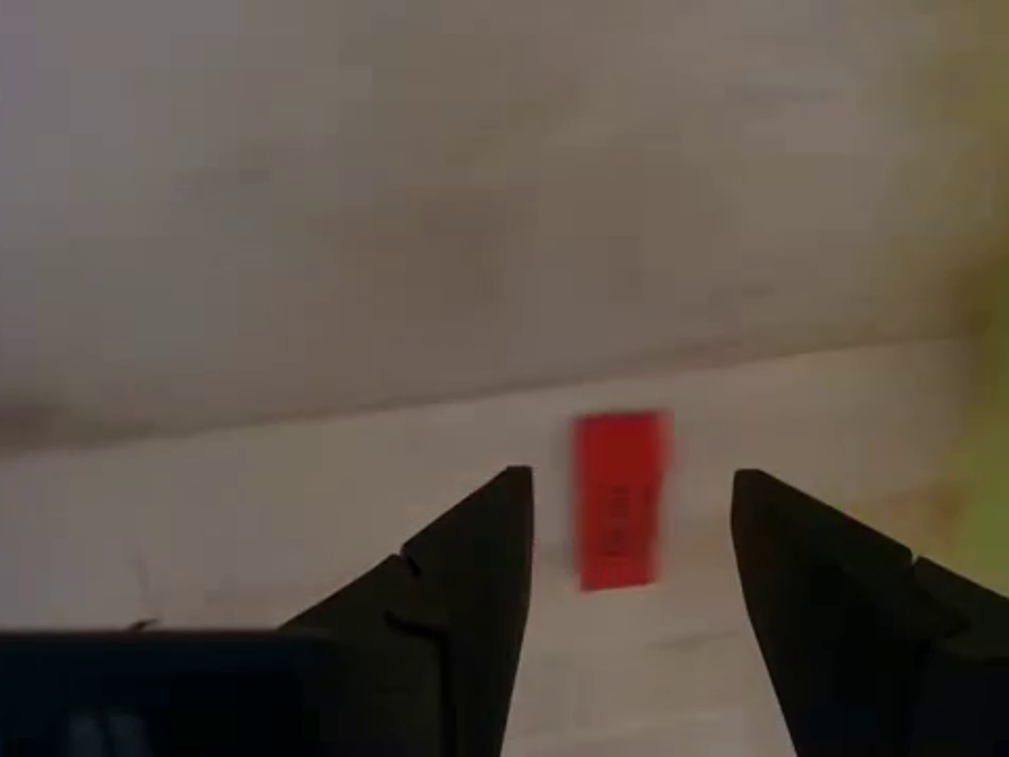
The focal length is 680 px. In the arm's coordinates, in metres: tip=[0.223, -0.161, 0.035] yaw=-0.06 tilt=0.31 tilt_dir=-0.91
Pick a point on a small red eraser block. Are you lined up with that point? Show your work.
Small red eraser block: pixel (619, 440)
Where the gripper would land: (583, 364)
Gap right in the picture ~ 0.007 m
Gap up in the picture ~ -0.020 m
Picture right, in the arm's axes = (cos(yaw), sin(yaw)) = (cos(-0.06), sin(-0.06)) = (0.998, -0.060)
Picture up, in the arm's axes = (-sin(yaw), cos(yaw)) = (0.060, 0.998)
Move = gap right * picture right + gap up * picture up = 0.007 * (0.998, -0.060) + (-0.020) * (0.060, 0.998) = (0.006, -0.020) m
New position = tip + move = (0.223, -0.161) + (0.006, -0.020) = (0.229, -0.181) m
Length of the move = sqrt(0.006**2 + (-0.020)**2) = 0.021 m
Lined up (within 0.02 m)? 0.021 >= 0.02, so no
